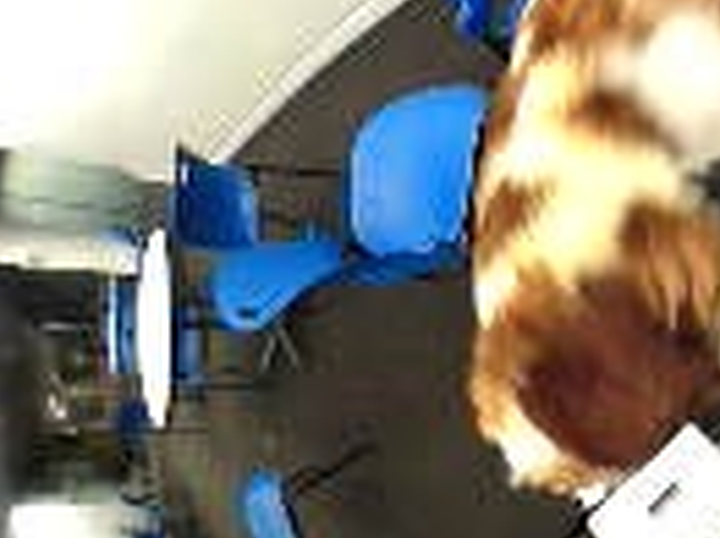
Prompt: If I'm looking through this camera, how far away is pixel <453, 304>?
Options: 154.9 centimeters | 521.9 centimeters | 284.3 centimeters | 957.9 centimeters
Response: 154.9 centimeters

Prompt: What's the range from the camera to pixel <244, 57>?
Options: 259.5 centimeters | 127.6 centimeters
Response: 259.5 centimeters

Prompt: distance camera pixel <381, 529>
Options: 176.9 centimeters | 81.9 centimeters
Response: 176.9 centimeters

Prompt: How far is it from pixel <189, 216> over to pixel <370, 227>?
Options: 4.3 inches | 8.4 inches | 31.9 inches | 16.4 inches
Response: 31.9 inches

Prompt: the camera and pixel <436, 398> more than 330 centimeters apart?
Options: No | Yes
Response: No

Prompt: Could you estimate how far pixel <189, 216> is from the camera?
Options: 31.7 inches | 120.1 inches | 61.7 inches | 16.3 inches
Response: 61.7 inches

